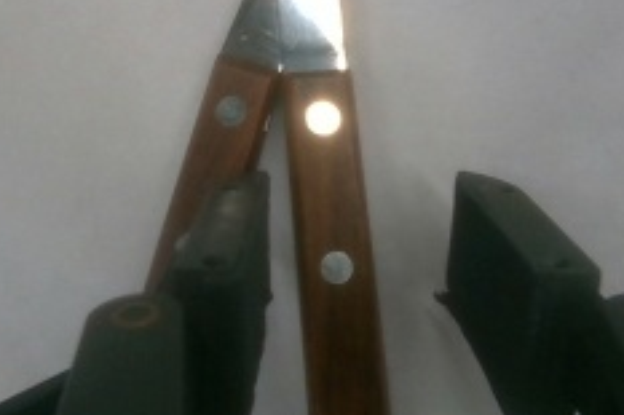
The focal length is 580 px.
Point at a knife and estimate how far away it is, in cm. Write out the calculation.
Position in the image: (346, 397)
Endpoints: (293, 179), (359, 173)
Size in pixels = sqrt((359 - 293)^2 + (179 - 173)^2) = 66 px
Real size: about 1.3 cm
Distance = focal length * real size / size in pixels = 580 * 1.3 / 66 = 11.4 cm
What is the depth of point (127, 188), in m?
0.123
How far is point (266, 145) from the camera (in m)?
0.120
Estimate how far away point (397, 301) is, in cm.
11.9
